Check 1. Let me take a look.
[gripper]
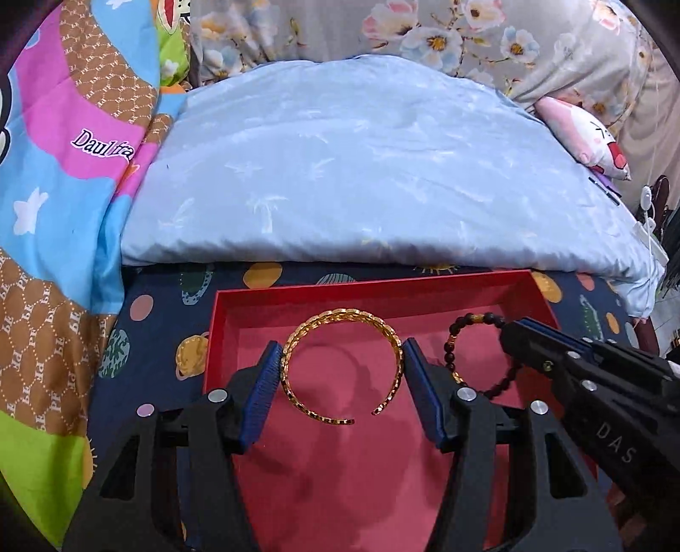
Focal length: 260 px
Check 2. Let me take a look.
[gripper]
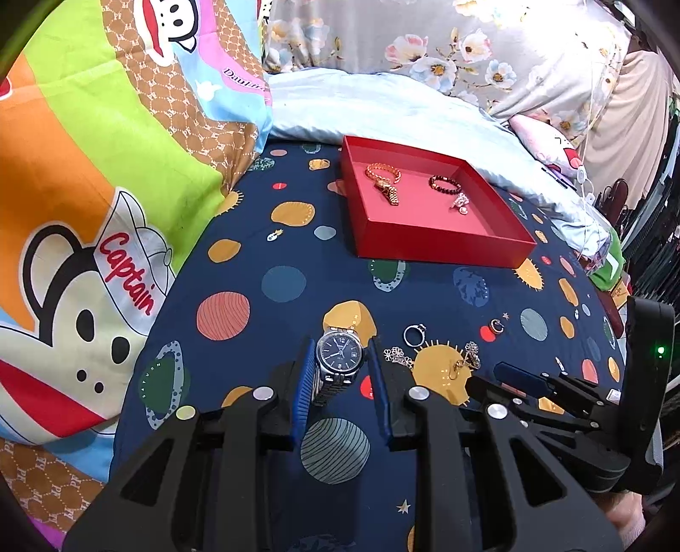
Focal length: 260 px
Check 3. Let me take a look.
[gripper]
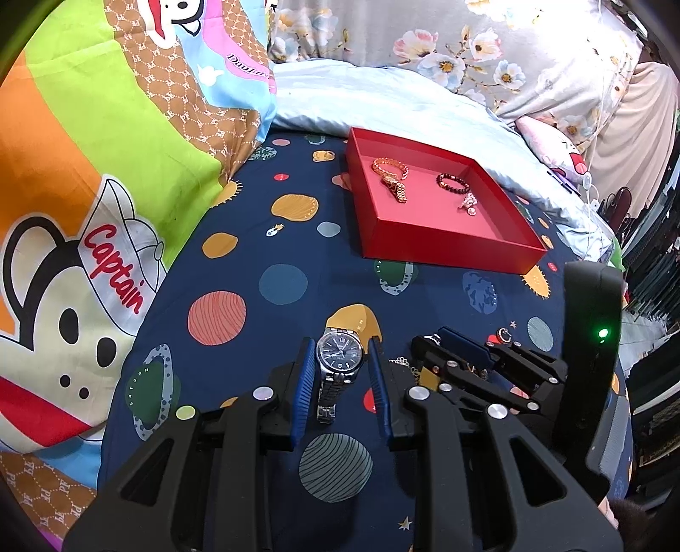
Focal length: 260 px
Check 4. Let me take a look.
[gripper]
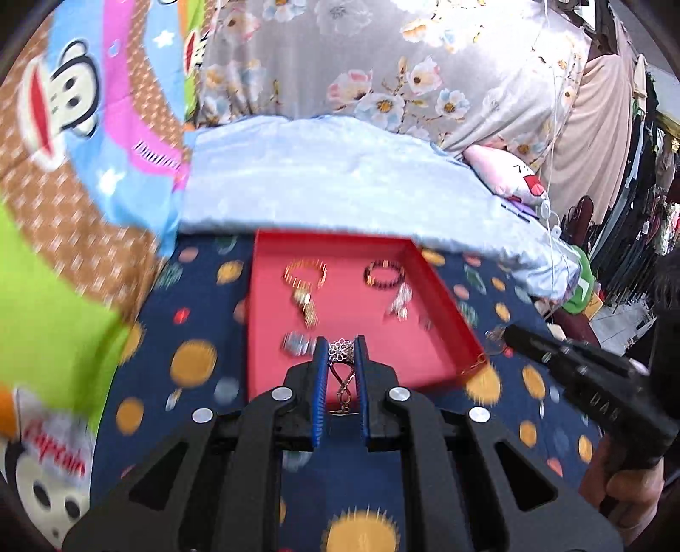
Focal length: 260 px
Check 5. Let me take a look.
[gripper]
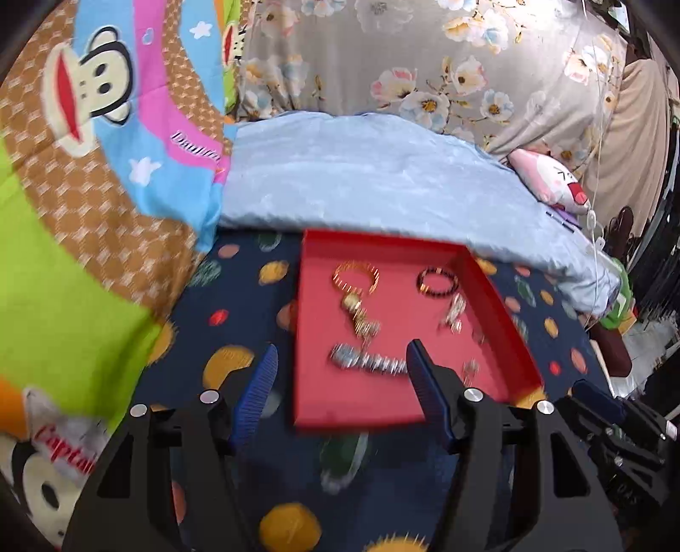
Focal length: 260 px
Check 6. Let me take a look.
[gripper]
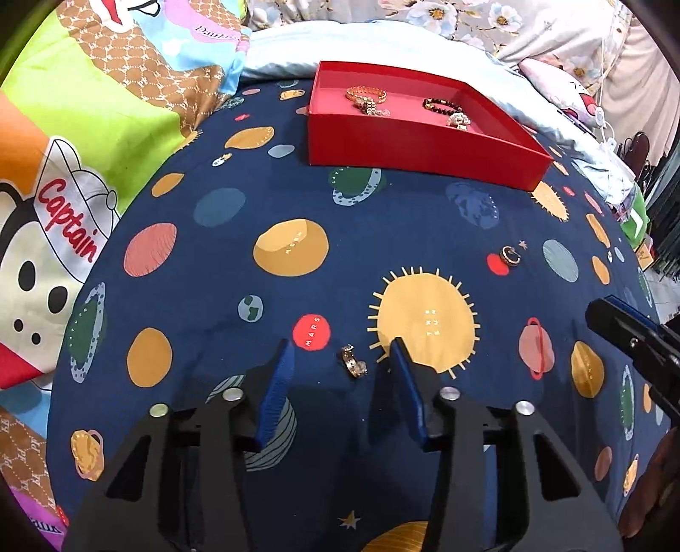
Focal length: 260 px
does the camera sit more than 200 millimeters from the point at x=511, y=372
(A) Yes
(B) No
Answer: B
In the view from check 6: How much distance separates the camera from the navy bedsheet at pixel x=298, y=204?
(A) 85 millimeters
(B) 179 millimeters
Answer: B
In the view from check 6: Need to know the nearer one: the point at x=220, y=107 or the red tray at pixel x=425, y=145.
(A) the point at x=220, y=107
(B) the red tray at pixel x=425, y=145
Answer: B
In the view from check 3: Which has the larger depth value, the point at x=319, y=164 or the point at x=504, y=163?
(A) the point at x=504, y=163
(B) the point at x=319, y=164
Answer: A
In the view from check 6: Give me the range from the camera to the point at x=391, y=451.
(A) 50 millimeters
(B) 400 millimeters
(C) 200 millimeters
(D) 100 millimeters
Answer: D
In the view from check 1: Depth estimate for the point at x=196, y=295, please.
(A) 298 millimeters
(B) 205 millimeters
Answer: B
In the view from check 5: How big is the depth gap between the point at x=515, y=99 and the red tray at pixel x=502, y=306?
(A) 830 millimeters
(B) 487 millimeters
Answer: B
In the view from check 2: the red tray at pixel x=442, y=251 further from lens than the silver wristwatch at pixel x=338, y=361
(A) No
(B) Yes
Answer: B
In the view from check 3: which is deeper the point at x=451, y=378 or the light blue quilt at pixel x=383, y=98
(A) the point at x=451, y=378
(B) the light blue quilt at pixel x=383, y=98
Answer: B
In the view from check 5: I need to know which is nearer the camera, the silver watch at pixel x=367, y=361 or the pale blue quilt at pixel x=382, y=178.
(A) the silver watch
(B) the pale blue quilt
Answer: A
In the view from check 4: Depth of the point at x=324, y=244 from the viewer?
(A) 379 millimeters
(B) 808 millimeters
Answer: A
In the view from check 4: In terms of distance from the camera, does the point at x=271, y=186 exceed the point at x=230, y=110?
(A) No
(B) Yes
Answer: A
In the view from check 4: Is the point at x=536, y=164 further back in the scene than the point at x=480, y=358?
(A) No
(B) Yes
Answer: B
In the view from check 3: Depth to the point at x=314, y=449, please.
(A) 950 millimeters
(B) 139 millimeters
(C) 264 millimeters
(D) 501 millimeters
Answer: B
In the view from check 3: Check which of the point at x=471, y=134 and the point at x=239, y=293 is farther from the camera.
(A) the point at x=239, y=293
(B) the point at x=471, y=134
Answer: B
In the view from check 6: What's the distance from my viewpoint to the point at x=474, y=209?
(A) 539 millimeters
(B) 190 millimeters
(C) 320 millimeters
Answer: B
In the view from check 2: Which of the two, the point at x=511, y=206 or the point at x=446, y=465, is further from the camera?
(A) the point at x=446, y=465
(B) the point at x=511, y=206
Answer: B
